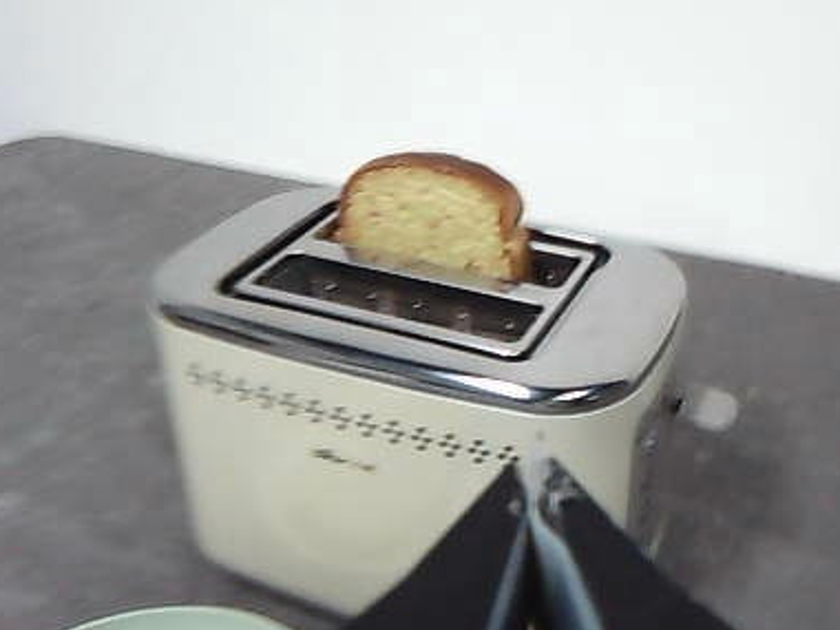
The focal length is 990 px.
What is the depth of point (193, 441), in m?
0.482
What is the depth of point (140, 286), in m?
0.821
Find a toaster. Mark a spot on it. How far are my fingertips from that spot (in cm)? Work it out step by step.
Where the fingertips would meet: at (533, 487), depth ≈ 13.4 cm
Toaster: at (410, 434), depth ≈ 42.4 cm
Ahead = object depth - fingertip depth = 42.4 - 13.4 = 29.0 cm
Right of the fingertips ≈ -5.3 cm
Down from the fingertips ≈ 3.3 cm
Distance = √(ahead² + right² + down²) = √(29.0² + (-5.3)² + 3.3²) = 29.7 cm
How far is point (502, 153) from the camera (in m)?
0.897
